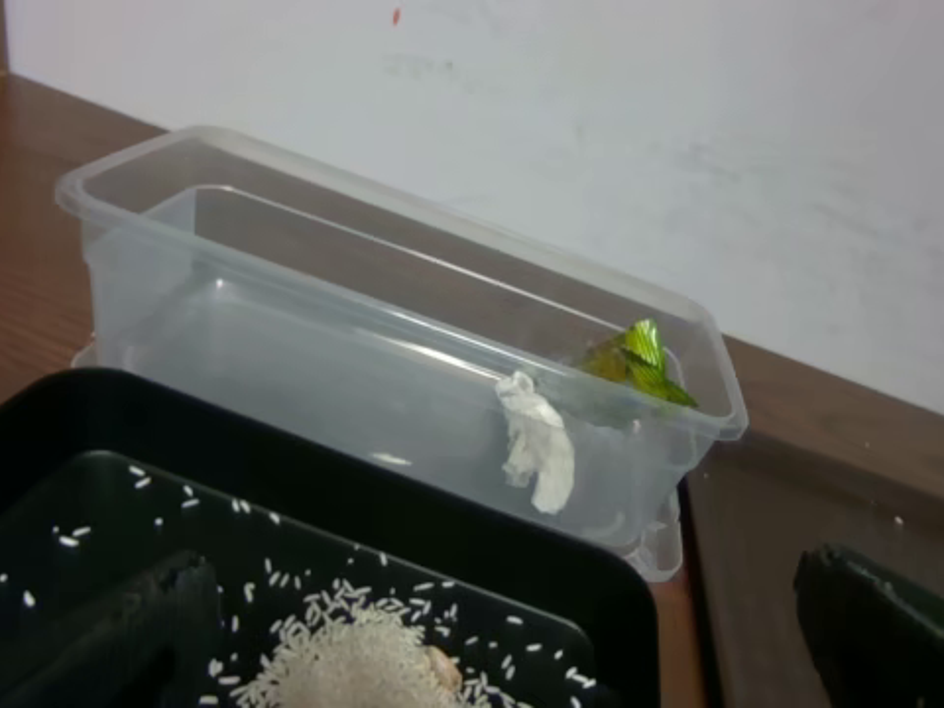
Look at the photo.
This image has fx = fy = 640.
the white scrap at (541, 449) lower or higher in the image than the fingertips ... Higher.
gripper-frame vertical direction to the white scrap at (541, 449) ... Down.
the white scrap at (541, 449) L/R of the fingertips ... Right.
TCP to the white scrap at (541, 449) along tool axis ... 17.7 centimeters.
